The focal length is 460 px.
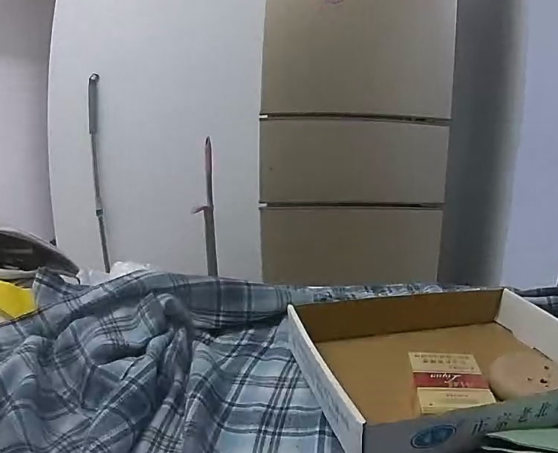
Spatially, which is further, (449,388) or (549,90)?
(549,90)

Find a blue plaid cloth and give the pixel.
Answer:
(15, 404)

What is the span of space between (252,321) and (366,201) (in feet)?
2.824

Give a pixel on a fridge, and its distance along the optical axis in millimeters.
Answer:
[357,77], 1187 millimeters

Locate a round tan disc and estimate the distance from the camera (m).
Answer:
(528, 374), 0.312 m

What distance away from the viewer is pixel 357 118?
3.974 feet

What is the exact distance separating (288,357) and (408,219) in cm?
95.1

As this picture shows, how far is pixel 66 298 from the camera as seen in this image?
0.438 meters

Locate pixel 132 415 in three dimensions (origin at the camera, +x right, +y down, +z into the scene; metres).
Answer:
(-0.106, 0.121, 0.284)

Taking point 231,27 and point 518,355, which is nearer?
point 518,355

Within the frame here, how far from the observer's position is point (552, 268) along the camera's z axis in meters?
1.353

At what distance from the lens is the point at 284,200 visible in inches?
49.81

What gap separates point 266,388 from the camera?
0.349 metres

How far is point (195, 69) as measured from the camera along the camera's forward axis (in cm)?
166.5

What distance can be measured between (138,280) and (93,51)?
5.171 feet

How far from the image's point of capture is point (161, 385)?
13.11 inches

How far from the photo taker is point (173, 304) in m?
0.423

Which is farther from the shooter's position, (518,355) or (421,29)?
(421,29)

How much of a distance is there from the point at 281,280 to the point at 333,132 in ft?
1.446

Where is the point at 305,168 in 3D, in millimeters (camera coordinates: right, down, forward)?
(68, -157, 1246)
